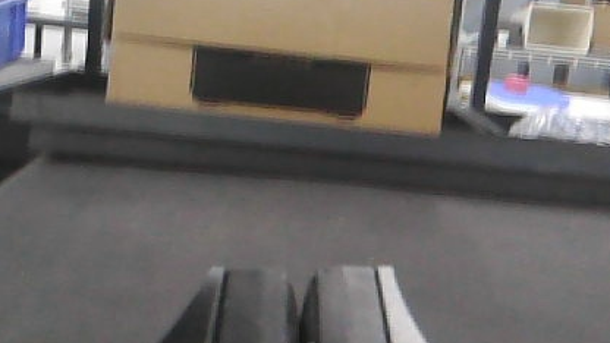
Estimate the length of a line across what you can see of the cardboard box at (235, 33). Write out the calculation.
True size ≈ 43.0 cm
Endpoints: (114, 21), (446, 56)
Size in the image = √((446 - 114)² + (56 - 21)²) = 334 px
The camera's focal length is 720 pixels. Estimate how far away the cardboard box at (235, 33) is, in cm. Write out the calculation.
Distance from the camera = focal length · true size / size in the image = 720 · 43.0 / 334 = 92.7 cm
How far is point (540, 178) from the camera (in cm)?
98.0
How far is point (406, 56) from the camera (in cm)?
93.4
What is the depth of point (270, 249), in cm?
69.5
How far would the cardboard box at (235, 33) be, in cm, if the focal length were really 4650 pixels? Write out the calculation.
Distance from the camera = focal length · true size / size in the image = 4650 · 43.0 / 334 = 598.7 cm
